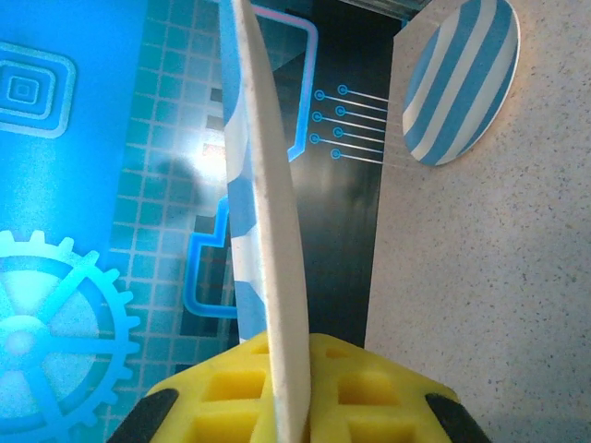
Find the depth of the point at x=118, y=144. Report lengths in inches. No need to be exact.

That's 20 inches.

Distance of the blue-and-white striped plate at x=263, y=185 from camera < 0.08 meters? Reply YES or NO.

YES

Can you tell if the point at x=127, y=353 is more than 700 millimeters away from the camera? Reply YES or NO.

NO

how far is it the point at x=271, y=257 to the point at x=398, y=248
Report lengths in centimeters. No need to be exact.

Close to 50 centimeters.

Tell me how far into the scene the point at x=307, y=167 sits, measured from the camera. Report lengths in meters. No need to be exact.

Maybe 0.58 meters.

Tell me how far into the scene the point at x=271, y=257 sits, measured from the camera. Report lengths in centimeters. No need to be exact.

Depth: 6 centimeters.

